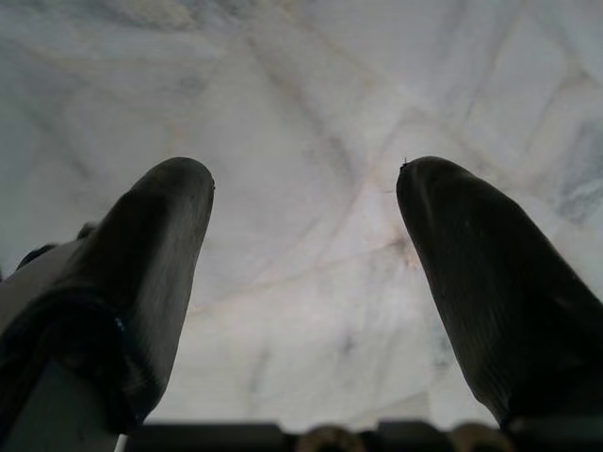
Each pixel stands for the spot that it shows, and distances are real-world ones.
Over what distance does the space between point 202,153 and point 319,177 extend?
0.20m

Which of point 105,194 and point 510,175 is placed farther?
point 510,175

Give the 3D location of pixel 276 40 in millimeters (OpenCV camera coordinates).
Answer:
(-41, -283, 593)

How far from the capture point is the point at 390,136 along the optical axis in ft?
2.18

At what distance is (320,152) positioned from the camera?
25.20 inches

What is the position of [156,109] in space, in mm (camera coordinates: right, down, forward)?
(-220, -169, 571)

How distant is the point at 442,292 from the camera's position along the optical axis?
0.08 meters

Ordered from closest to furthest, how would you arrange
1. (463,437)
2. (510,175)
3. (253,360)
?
(463,437) → (253,360) → (510,175)

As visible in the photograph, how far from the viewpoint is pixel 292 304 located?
26.63 inches

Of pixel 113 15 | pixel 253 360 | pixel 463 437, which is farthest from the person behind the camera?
pixel 253 360

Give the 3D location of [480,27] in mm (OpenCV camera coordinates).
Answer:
(335, -366, 713)

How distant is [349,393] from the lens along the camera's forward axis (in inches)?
29.16

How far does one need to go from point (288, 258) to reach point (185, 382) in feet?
0.91

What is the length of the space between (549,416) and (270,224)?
0.58m

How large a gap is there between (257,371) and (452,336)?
65.7 cm

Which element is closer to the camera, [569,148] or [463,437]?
[463,437]

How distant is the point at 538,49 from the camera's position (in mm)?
757

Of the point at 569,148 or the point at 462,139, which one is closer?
the point at 462,139

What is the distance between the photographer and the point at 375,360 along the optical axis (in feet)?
2.43

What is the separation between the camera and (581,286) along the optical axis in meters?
0.07

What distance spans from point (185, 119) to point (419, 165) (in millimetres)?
551

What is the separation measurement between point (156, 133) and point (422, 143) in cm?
45.1

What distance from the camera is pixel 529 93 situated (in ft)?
2.49
